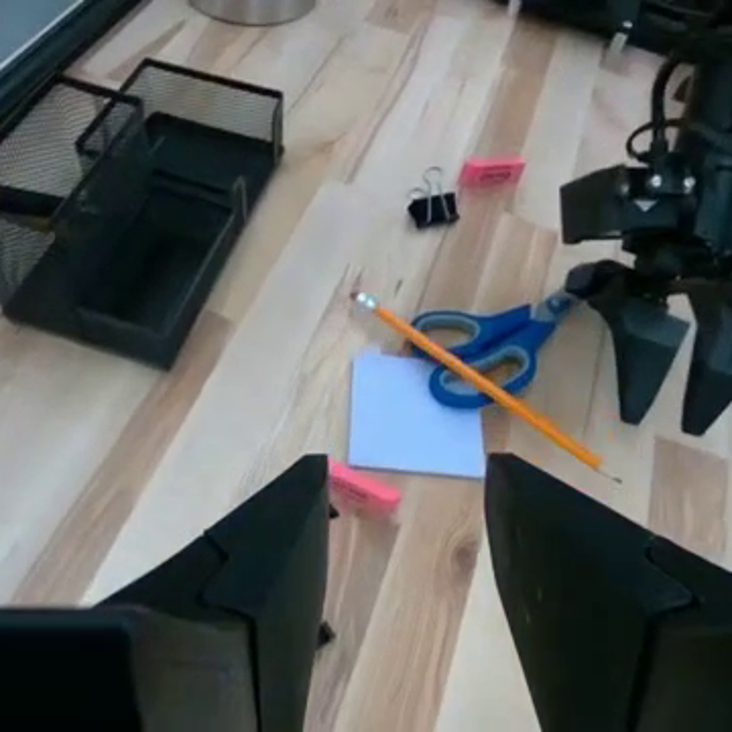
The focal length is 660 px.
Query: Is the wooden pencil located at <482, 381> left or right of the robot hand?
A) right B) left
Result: A
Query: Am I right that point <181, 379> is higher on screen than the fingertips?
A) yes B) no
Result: A
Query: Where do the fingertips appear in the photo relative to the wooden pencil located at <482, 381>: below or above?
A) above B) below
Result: B
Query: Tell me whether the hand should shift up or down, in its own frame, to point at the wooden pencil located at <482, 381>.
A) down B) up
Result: A
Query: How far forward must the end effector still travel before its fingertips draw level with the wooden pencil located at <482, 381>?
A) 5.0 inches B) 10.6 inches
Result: B
